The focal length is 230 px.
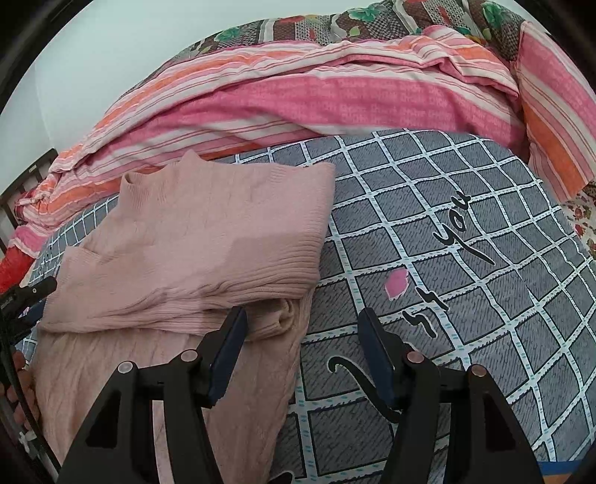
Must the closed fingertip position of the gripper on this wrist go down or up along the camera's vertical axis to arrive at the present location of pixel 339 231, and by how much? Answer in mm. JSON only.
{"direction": "up", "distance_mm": 55}

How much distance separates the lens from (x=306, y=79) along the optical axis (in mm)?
234

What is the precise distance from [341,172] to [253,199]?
0.312 ft

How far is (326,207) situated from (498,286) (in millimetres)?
138

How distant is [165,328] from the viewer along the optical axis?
0.12 metres

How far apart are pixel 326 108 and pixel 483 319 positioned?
0.915 feet

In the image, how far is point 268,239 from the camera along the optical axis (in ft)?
0.49

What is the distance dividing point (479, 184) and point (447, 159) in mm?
46

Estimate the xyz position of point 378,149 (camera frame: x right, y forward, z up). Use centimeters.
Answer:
(8.5, 22.8, 11.7)

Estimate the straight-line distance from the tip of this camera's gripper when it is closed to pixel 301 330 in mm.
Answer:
14

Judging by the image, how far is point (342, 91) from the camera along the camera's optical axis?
0.773ft

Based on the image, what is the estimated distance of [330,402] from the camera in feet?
0.29

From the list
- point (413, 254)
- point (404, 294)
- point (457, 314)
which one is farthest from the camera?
point (413, 254)

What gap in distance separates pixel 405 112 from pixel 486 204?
159 millimetres

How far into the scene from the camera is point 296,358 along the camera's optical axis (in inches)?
4.17

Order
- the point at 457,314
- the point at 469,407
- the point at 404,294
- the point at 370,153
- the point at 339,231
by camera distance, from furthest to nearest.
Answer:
the point at 370,153
the point at 339,231
the point at 404,294
the point at 457,314
the point at 469,407

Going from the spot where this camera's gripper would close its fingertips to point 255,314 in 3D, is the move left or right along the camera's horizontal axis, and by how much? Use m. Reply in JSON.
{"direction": "left", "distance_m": 0.026}

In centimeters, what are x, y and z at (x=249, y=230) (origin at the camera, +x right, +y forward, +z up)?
(-3.8, 16.3, 1.7)

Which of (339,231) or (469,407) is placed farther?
(339,231)

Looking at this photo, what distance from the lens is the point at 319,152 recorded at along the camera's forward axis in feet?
0.80

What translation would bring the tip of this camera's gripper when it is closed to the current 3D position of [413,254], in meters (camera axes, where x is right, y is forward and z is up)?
(0.079, 0.023, 0.036)

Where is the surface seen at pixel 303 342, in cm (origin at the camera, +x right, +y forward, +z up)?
(0.1, 11.7, -4.7)

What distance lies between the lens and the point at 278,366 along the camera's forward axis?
103 mm

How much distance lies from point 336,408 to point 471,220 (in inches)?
7.15

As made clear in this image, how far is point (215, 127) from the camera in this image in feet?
0.90

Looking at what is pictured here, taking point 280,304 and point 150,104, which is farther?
point 150,104

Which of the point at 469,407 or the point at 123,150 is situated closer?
the point at 469,407
